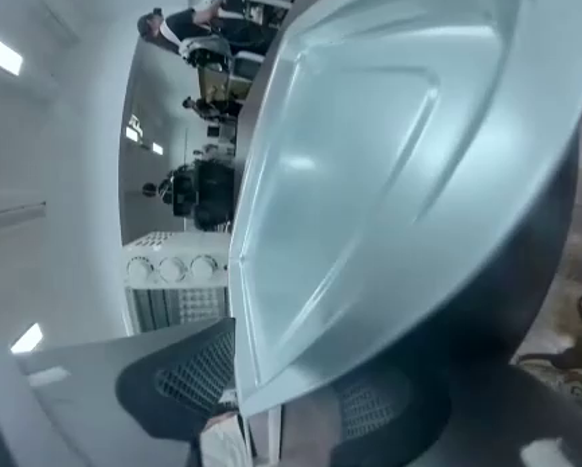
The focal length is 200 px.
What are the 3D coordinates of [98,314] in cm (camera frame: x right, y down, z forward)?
(-291.2, 128.2, 226.6)

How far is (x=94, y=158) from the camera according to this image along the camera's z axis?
1911 millimetres

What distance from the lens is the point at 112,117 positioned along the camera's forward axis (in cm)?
188.5

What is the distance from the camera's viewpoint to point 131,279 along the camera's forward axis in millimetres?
327

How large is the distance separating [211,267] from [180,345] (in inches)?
12.65

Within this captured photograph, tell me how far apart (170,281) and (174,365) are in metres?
0.347

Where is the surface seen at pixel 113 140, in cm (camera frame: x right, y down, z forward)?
(-233.4, -120.8, 197.6)

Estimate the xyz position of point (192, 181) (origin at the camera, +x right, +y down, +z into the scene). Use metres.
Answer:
(-0.697, -0.371, 1.322)

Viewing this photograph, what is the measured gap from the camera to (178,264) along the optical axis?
350 mm

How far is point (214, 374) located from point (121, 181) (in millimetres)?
3204

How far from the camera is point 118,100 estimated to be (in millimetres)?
1860

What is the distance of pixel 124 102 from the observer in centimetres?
191.1

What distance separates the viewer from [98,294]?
7.335 feet

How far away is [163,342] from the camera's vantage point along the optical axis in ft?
0.222

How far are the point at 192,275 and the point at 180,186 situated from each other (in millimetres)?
1142

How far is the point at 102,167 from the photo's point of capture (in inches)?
78.43

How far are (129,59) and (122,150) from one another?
1.308 meters

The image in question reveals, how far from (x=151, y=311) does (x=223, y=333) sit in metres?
0.451
